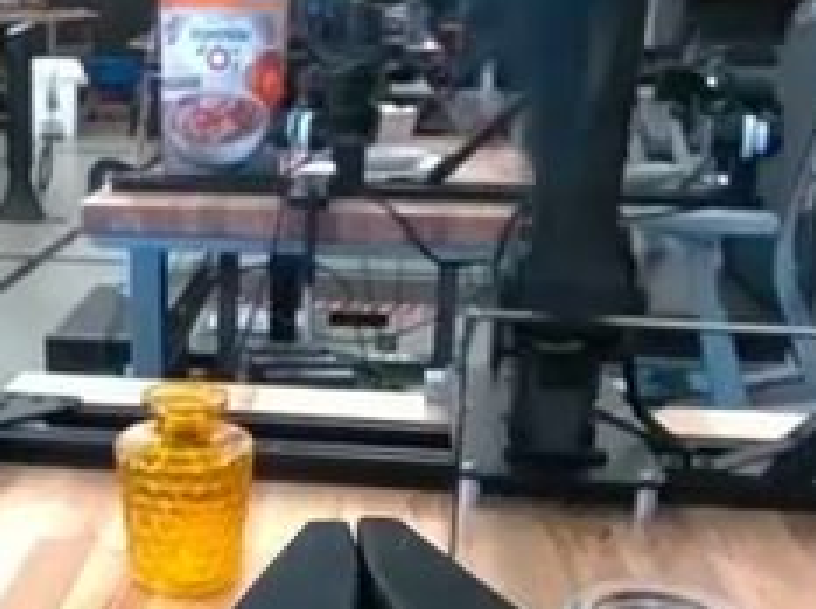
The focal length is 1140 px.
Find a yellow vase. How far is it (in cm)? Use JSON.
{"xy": [187, 453], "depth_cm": 58.8}
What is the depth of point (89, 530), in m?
0.662
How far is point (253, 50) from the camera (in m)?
1.833
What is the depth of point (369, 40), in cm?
184.7
